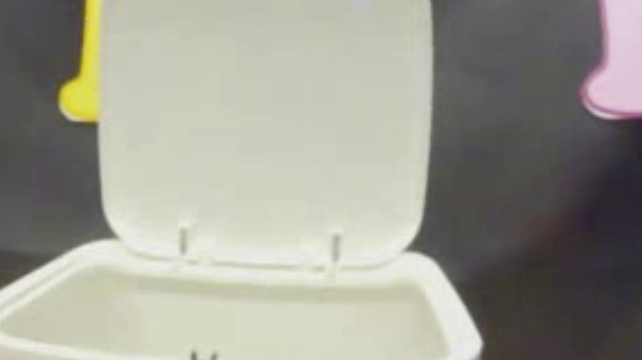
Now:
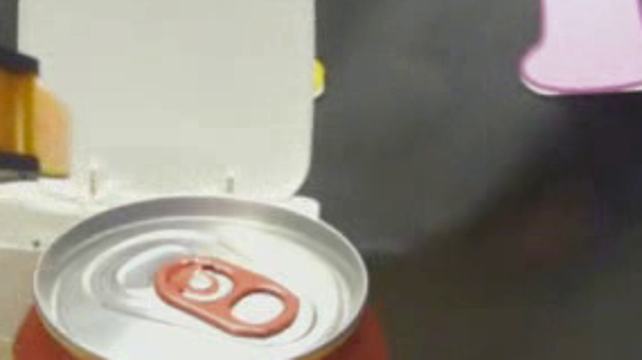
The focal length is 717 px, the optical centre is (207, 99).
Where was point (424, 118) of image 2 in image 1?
[482, 139]
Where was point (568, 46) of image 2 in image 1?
[630, 68]
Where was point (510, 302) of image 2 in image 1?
[564, 323]
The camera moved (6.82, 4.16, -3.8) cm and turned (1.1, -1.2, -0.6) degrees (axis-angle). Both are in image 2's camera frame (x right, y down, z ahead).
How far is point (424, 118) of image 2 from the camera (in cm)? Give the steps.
In image 1: (482, 139)
Lens distortion: too large to triangulate
Estimated depth ≈ 70.8 cm
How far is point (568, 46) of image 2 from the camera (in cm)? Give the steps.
In image 1: (630, 68)
Lens distortion: too large to triangulate
Estimated depth ≈ 65.5 cm
